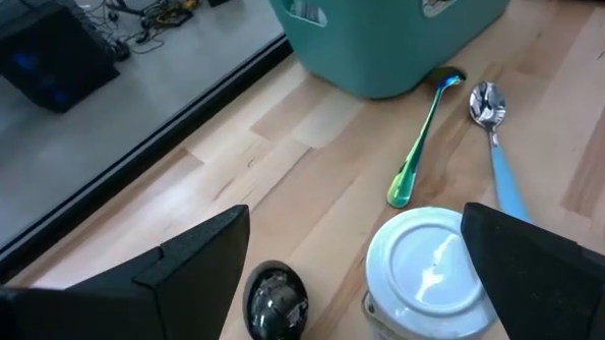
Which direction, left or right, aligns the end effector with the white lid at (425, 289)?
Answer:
Right for the white lid at (425, 289).
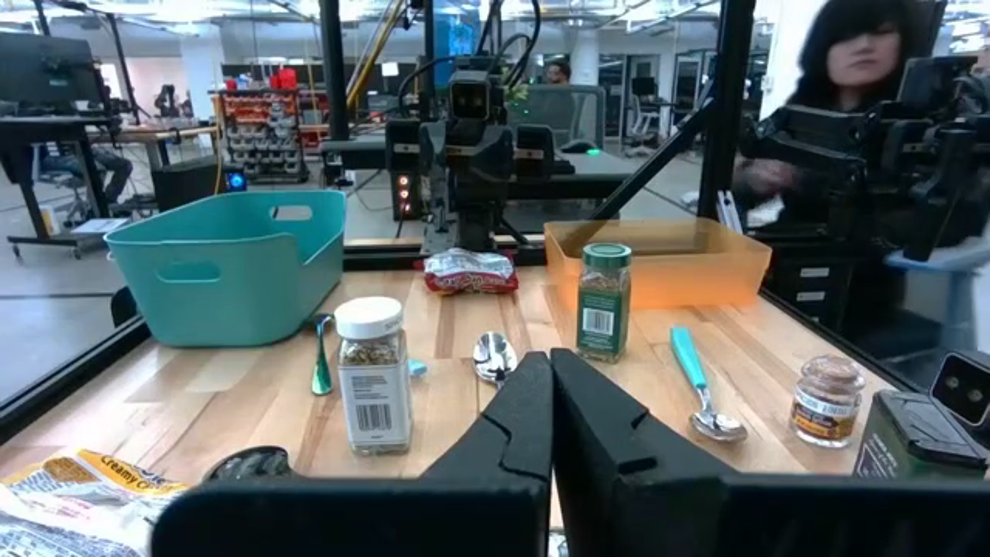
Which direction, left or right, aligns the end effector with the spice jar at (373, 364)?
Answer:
Left for the spice jar at (373, 364).
